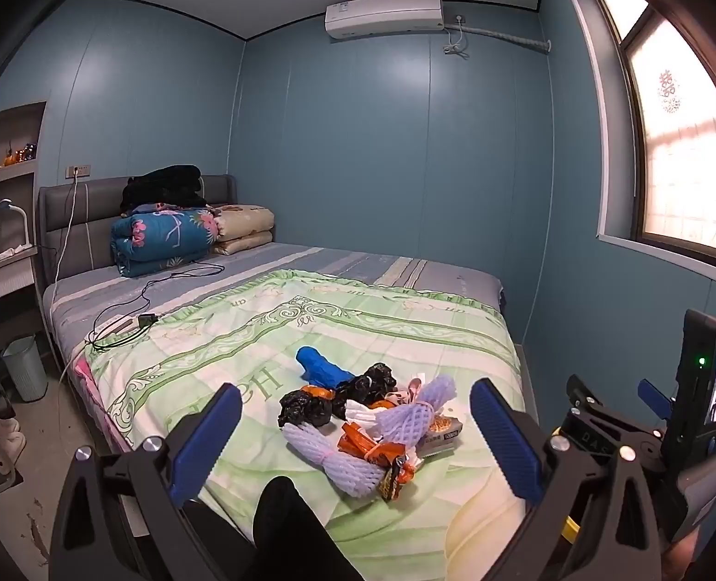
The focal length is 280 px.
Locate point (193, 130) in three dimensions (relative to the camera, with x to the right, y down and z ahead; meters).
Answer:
(-1.421, -1.418, 1.879)

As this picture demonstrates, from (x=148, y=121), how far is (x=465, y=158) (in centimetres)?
235.4

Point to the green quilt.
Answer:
(263, 333)

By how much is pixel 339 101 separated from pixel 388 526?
233.8cm

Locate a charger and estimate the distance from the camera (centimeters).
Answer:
(145, 321), 67.7 centimeters

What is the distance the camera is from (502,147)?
1485mm

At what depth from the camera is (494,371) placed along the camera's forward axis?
1.772 ft

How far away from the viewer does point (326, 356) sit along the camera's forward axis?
62.0 centimetres

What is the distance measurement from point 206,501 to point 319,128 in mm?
2279

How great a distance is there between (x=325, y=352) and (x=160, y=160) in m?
2.195

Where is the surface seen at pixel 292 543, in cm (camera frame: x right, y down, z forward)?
(-6.9, 26.6, 20.3)

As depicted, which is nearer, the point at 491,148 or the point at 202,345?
the point at 202,345

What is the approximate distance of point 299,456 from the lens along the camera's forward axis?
13.20 inches

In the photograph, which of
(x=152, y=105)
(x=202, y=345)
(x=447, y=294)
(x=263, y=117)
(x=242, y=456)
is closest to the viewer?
(x=242, y=456)

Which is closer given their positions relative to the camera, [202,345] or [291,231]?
[202,345]

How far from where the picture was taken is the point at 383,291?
1027mm

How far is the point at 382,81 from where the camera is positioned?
1.650 metres

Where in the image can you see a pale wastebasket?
(26, 367)

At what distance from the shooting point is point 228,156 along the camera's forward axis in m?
2.341

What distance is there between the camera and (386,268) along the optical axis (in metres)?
1.603
